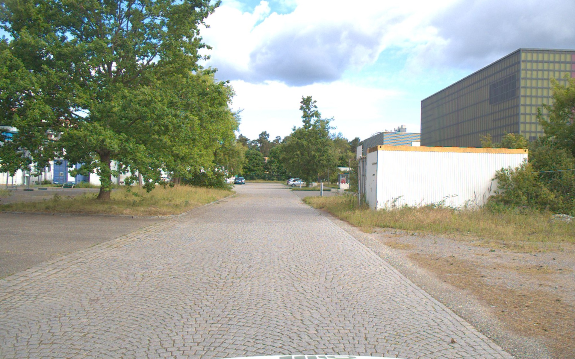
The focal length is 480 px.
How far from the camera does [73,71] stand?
1759cm

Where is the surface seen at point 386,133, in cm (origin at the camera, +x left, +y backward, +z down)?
(-1491, -7661, -647)

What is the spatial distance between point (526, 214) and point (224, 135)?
2559 centimetres

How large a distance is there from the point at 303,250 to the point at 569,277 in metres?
4.93

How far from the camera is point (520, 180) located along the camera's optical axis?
18.8 metres

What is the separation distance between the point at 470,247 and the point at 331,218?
8551 millimetres

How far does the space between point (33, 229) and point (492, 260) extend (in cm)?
1199

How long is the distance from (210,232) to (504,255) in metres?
7.91

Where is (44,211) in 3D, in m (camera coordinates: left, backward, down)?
(9.44, -18.44, 1.27)

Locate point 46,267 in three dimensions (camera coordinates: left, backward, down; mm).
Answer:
(4175, -8232, 1472)

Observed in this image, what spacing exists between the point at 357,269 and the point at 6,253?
6.61m

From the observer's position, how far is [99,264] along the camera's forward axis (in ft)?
28.0

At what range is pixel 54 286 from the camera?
6795 millimetres

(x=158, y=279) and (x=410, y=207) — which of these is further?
(x=410, y=207)

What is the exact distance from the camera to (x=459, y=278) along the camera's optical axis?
7.85 meters

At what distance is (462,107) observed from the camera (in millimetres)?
44279

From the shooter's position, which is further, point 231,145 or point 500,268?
point 231,145

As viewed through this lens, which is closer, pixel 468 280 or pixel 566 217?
pixel 468 280

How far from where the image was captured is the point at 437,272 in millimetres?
8404

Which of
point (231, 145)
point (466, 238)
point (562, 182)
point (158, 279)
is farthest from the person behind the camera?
point (231, 145)

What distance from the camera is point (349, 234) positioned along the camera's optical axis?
13.7 metres

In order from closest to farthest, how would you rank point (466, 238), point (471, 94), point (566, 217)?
point (466, 238) < point (566, 217) < point (471, 94)

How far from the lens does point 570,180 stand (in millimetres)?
18514
